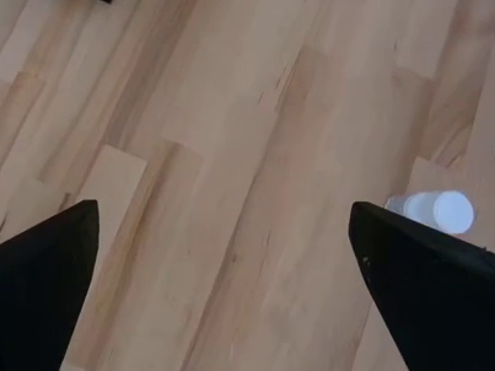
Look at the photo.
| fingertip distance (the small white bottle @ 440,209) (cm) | 26.3 |
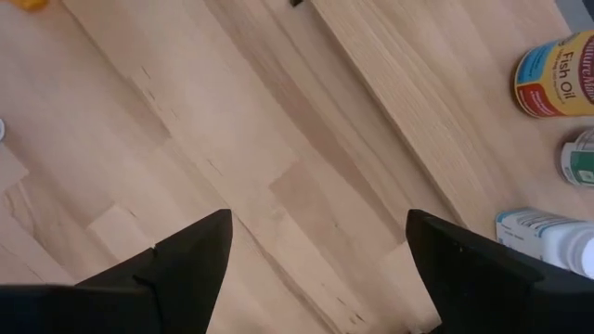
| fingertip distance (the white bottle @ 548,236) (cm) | 25.6 |
